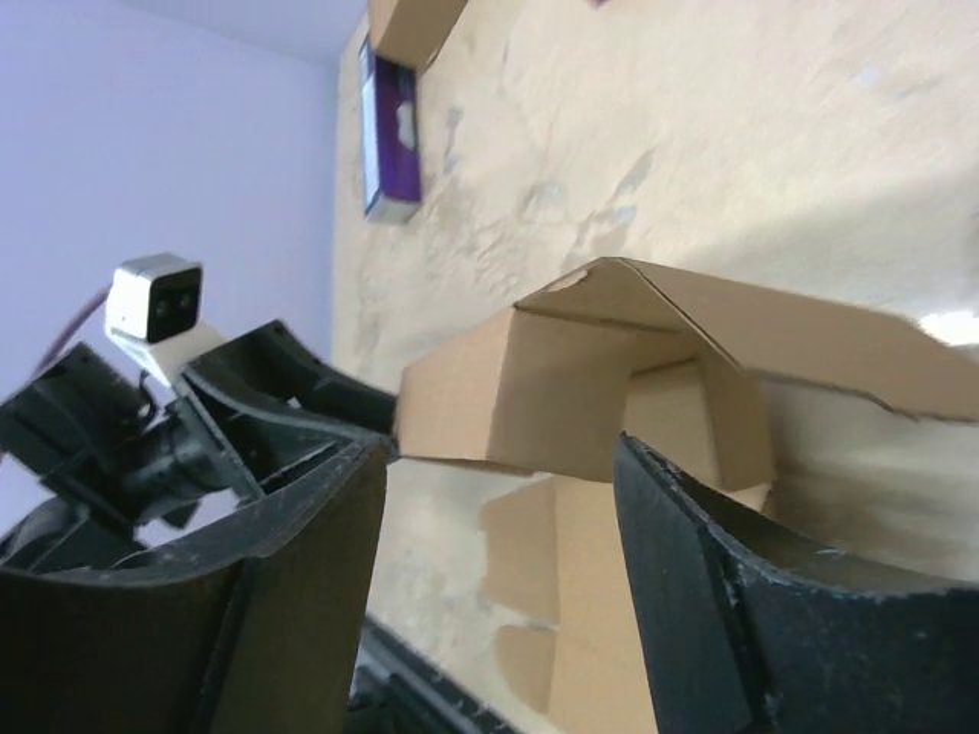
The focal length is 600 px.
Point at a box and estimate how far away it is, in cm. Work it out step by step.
Position in the image: (409, 29)
Edges: (370, 35), (447, 35)
Size in the image = 447 − 370 = 77 px
True size ≈ 6.9 cm
Depth = focal length × true size ÷ size in the image = 600 × 6.9 ÷ 77 = 53.8 cm
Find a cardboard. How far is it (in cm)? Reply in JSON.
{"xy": [525, 393], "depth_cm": 21.8}
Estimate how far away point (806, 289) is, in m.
0.232
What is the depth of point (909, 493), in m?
0.198
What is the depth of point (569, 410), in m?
0.220
